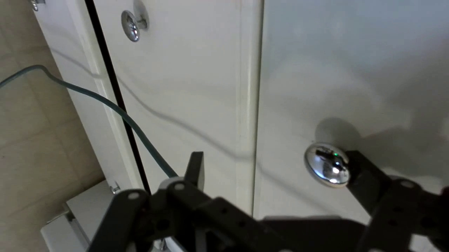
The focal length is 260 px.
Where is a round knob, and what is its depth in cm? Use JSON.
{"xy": [326, 160], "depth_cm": 16.0}
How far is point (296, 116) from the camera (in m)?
0.186
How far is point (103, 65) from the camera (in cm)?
39.6
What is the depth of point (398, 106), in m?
0.136
